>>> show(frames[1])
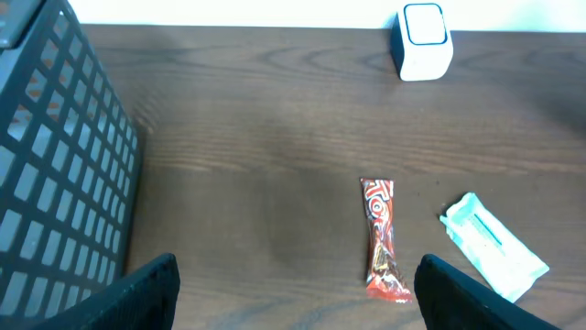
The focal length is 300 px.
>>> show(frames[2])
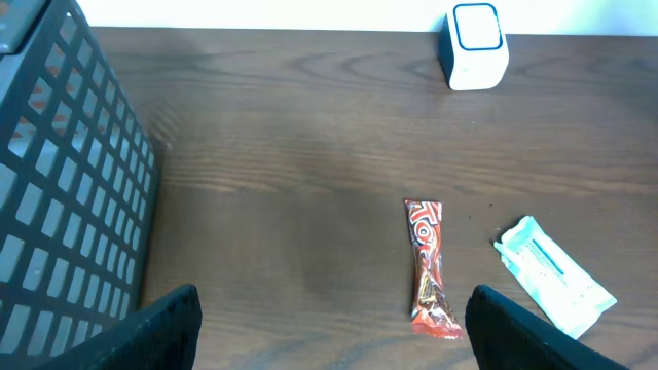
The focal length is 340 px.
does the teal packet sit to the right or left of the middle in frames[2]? Right
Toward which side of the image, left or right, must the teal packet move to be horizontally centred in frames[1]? Left
